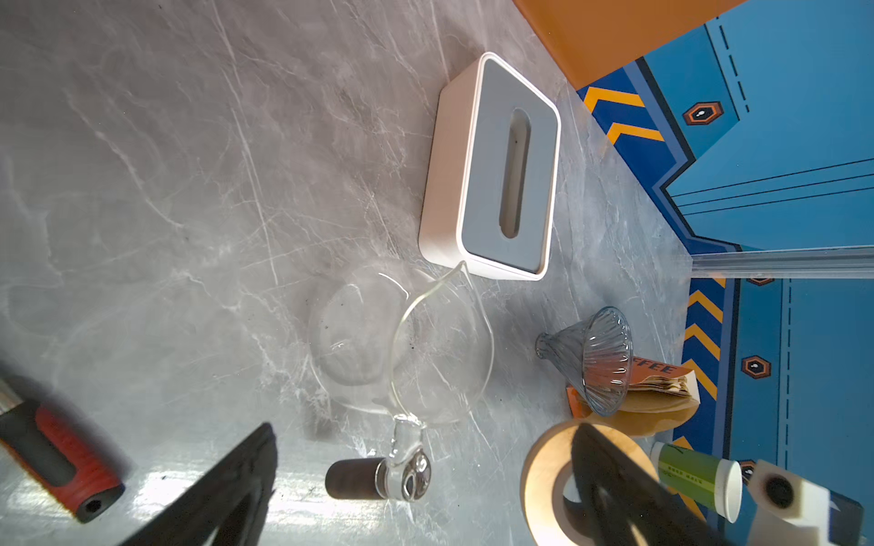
Approaching the tape roll at (547, 471) to sweep it over to the green cup at (705, 476): come at it from the left or right, in camera terms? Answer: left
If the red screwdriver at (71, 461) slides right in the image, does the sideways gap between it and the tape roll at (547, 471) get smaller? Answer: yes
Once the picture is given a quarter turn to the right, is the green cup at (705, 476) positioned lower or higher than the red screwdriver at (71, 461)? Answer: lower
Suppose a depth sensor's output is colored so far things are bright and near things are dark. Which of the red screwdriver at (71, 461) or the green cup at (705, 476) shows up brighter? Answer: the green cup
